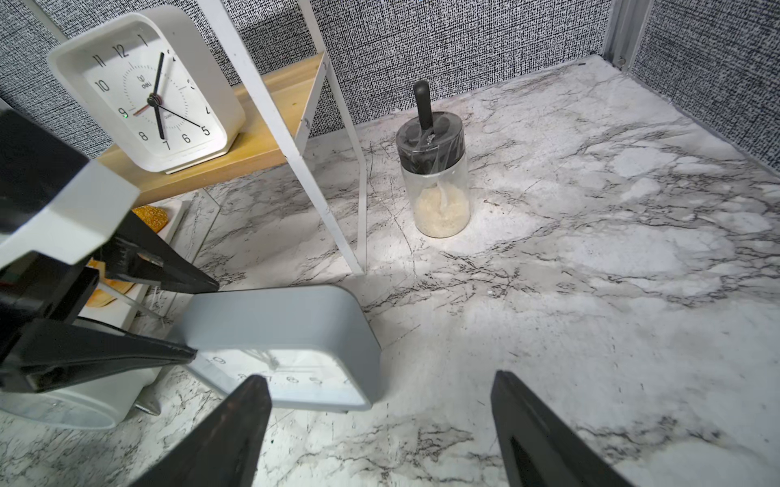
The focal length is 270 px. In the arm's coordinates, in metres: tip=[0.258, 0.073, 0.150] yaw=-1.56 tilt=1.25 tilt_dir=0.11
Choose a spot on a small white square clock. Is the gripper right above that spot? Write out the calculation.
Small white square clock: at (139, 72)
Where the gripper would land: (439, 458)
Error right in the image ~ -0.150 m
Error up in the image ~ 0.176 m
Image right, in the arm's axes = (cos(yaw), sin(yaw)) = (cos(-1.56), sin(-1.56)) = (0.011, -1.000)
Image up, in the arm's axes = (-sin(yaw), cos(yaw)) = (1.000, 0.011)
Move = error right * image right + error up * image up = -0.150 * (0.011, -1.000) + 0.176 * (1.000, 0.011) = (0.174, 0.152) m
New position = tip + move = (0.258, 0.073) + (0.174, 0.152) = (0.432, 0.225) m
Distance to move = sqrt(0.174**2 + 0.152**2) = 0.231 m
Lined up (within 0.02 m)? 0.231 >= 0.02, so no
